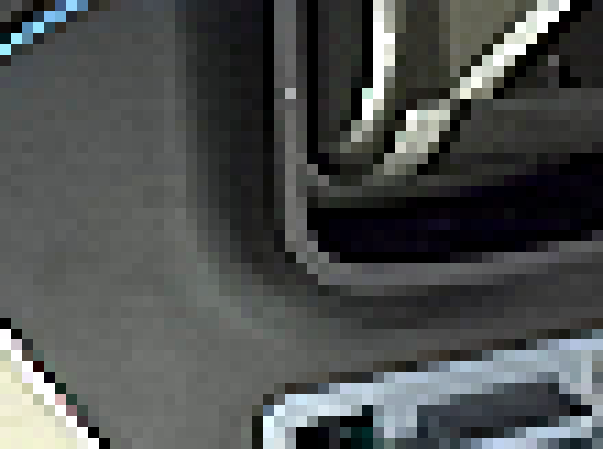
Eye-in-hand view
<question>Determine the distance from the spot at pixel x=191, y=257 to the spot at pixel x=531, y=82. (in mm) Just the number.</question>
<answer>147</answer>
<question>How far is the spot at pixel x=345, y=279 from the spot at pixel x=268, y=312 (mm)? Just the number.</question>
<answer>37</answer>
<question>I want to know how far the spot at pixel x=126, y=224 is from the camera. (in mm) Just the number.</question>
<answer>388</answer>
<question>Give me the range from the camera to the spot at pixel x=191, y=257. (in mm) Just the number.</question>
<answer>400</answer>
